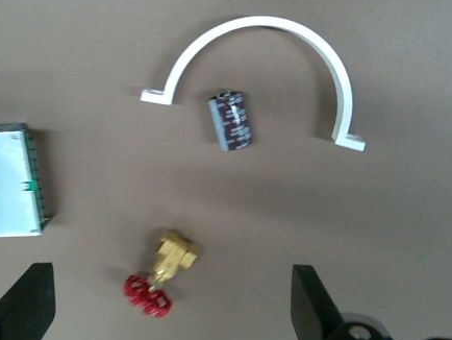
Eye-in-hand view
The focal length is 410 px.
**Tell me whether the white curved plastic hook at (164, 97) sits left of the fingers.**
Yes

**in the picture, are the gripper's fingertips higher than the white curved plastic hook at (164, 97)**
No.

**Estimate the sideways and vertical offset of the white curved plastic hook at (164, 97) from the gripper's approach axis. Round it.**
The gripper should go 0.02 metres to the left and 0.08 metres up.

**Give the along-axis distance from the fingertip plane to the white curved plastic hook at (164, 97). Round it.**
0.18 metres in the pointing direction.

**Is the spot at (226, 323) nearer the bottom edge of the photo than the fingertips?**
Yes.

